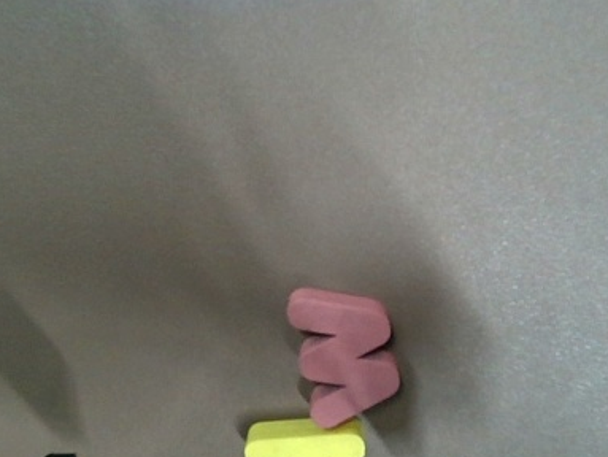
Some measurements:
(1) In this picture, how far from the camera is point [323, 261]? Answer in a sentence.
Solution: The z-distance from the camera to point [323, 261] is 5.9 in.
(2) Camera distance of point [215, 418]? Answer in a sentence.
Solution: The depth of point [215, 418] is 6.3 in.
(3) In three-dimensional space, how far apart are point [215, 418] and point [173, 178]? Answer in a sentence.
Solution: The 3D distance between point [215, 418] and point [173, 178] comes to 2.5 in.
